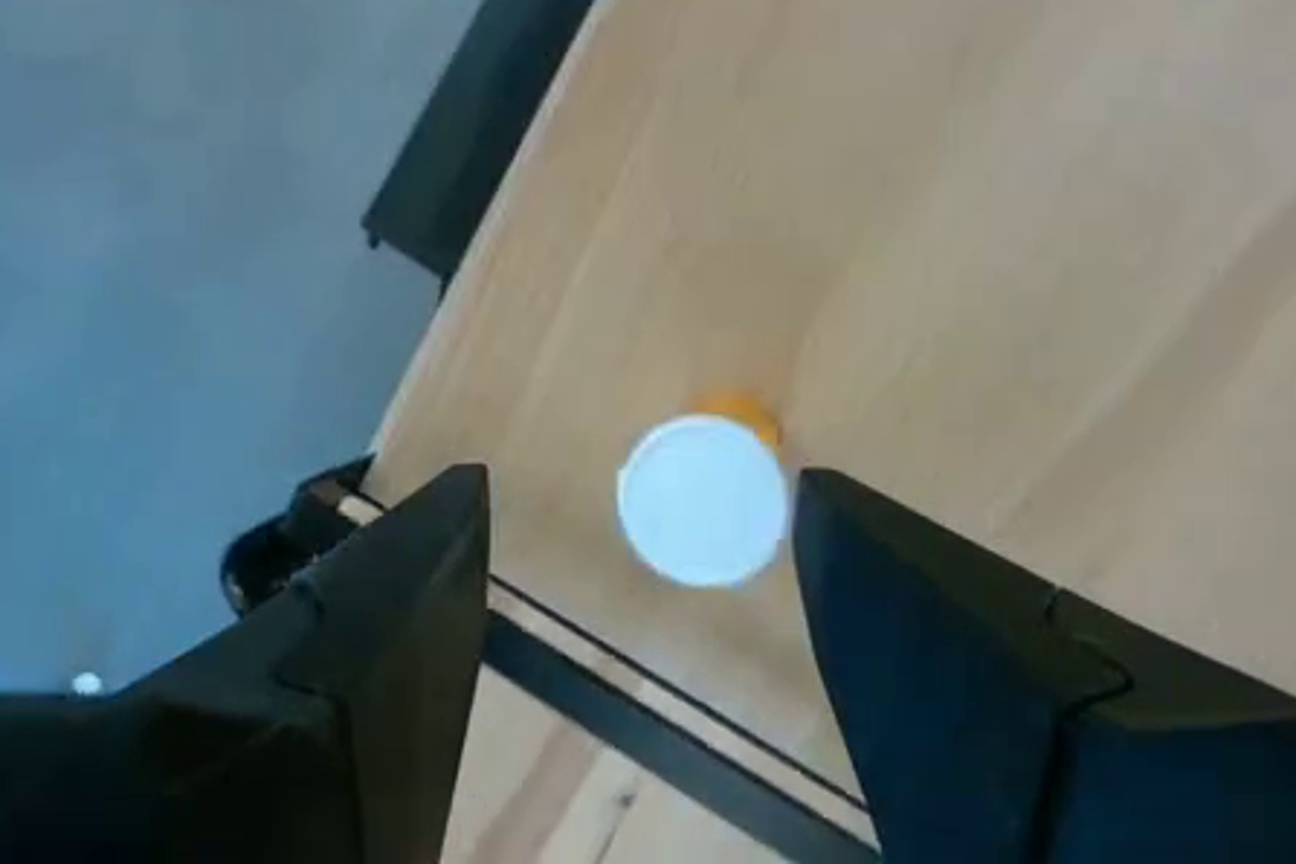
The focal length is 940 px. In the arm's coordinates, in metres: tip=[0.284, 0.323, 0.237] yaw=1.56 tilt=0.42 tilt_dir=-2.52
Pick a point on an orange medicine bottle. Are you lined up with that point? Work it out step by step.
Orange medicine bottle: at (703, 503)
Where the gripper would land: (715, 454)
Gap right in the picture ≈ -0.003 m
Gap up in the picture ≈ -0.009 m
Picture right, in the arm's axes = (cos(yaw), sin(yaw)) = (cos(1.56), sin(1.56)) = (0.011, 1.000)
Picture up, in the arm's axes = (-sin(yaw), cos(yaw)) = (-1.000, 0.011)
Move = gap right · picture right + gap up · picture up = -0.003 · (0.011, 1.000) + (-0.009) · (-1.000, 0.011) = (0.009, -0.003) m
Goal = tip + move = (0.284, 0.323) + (0.009, -0.003) = (0.293, 0.320) m
Distance to move = √(0.009² + (-0.003)²) = 0.009 m
Lined up (within 0.02 m)? 0.009 < 0.02, so yes
